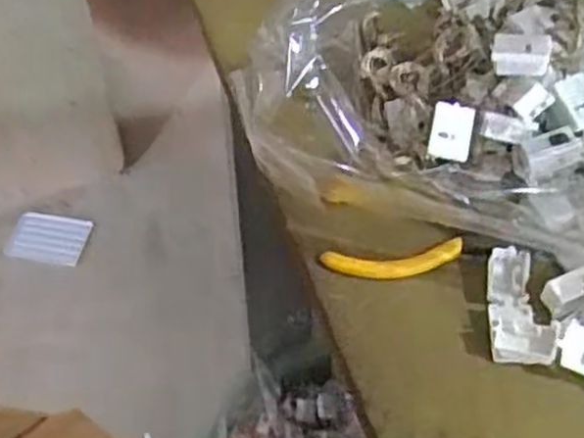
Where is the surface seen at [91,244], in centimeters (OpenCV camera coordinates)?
(-33.1, 4.2, 127.7)

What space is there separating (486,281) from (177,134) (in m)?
1.108

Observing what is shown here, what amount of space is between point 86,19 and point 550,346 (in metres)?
0.886

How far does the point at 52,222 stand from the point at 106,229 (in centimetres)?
9.0

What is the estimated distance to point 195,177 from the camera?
4.426 ft

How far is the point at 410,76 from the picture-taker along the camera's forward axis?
42.2 cm

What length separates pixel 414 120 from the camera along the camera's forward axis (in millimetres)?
423

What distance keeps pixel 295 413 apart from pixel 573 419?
0.575 meters

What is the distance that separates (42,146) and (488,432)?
964mm

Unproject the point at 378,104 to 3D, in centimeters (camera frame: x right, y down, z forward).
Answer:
(4.9, -6.5, 44.7)

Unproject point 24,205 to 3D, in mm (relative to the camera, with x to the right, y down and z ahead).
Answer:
(-452, -23, 1290)

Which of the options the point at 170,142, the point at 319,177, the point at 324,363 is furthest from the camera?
the point at 170,142

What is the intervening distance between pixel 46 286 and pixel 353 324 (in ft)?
3.106

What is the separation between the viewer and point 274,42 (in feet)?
1.152

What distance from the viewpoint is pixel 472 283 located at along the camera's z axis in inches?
15.67

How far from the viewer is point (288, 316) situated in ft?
2.754

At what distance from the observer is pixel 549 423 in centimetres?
35.2

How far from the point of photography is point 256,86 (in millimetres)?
374

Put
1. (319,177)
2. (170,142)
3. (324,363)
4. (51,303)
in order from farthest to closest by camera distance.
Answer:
1. (170,142)
2. (51,303)
3. (324,363)
4. (319,177)

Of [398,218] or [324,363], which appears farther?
[324,363]

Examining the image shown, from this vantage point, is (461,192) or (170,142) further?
(170,142)

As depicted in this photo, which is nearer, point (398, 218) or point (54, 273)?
point (398, 218)

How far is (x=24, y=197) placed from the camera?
1.277 m
